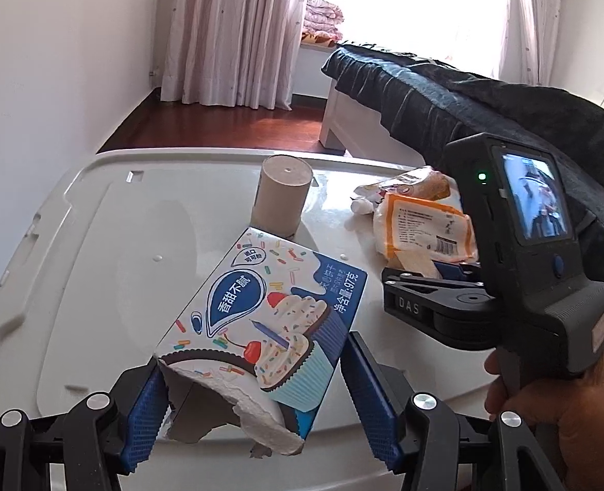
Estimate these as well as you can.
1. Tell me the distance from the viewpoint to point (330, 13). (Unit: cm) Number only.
168.9
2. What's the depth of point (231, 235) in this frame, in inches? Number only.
11.8
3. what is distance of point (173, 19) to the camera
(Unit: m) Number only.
1.355
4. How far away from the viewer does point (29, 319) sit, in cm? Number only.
17.1
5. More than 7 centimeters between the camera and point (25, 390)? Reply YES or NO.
YES.
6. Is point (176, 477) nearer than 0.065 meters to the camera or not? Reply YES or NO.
NO.
